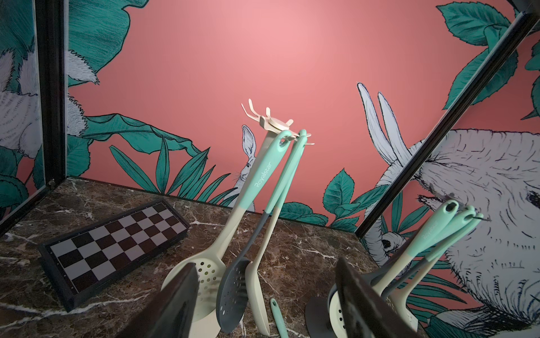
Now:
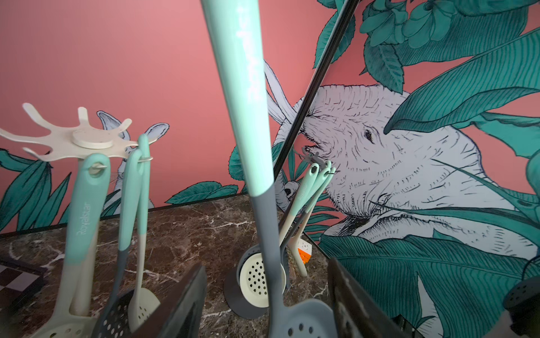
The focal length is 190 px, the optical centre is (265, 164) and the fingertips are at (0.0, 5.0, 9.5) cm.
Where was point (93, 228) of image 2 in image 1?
[263, 185]
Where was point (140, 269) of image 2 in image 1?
[263, 247]
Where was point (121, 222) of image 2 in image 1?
[275, 189]
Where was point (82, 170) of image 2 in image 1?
[277, 139]
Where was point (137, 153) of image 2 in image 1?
[304, 138]
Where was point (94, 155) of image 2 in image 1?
[285, 131]
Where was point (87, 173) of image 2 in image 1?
[279, 142]
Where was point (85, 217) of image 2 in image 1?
[264, 174]
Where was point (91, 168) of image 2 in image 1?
[282, 138]
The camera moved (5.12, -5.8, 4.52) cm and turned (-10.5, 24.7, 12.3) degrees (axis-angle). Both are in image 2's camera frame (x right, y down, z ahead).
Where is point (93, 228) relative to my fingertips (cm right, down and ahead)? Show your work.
In image 1: (263, 185)
Lens distortion: small
With the camera's turn undone = (263, 185) rotated by (10.5, -24.7, -12.3) degrees = (177, 160)
Disparity in x = 177 − 93 = 84 px
Pixels from centre = 177 − 265 = -88 px
Depth = (focal length × move right − pixels from centre × move ahead) ÷ disparity = (190 × 5.12 − (-88) × 4.52) ÷ 84 = (972.8 − (-397.76)) ÷ 84 = 1370.56 ÷ 84 = 16.3 cm
Right of the camera ≈ -14.8 cm
Down from the camera ≈ 5.2 cm
Offset = (right, down, depth) − fingertips = (-14.8, 5.2, 16.3) − (0.0, 5.0, 9.5) = (-14.8, 0.2, 6.8) cm
Between the fingers? no
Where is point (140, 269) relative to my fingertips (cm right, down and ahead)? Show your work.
In image 1: (263, 247)
Lens distortion: small
With the camera's turn undone = (263, 247) rotated by (10.5, -24.7, -12.3) degrees = (194, 220)
Disparity in x = 194 − 140 = 54 px
Pixels from centre = 194 − 265 = -71 px
Depth = (focal length × move right − pixels from centre × move ahead) ÷ disparity = (190 × 5.12 − (-71) × 4.52) ÷ 54 = (972.8 − (-320.92)) ÷ 54 = 1293.72 ÷ 54 = 24.0 cm
Right of the camera ≈ -15.8 cm
Down from the camera ≈ 12.6 cm
Offset = (right, down, depth) − fingertips = (-15.8, 12.6, 24.0) − (0.0, 5.0, 9.5) = (-15.8, 7.6, 14.5) cm
Between the fingers? no
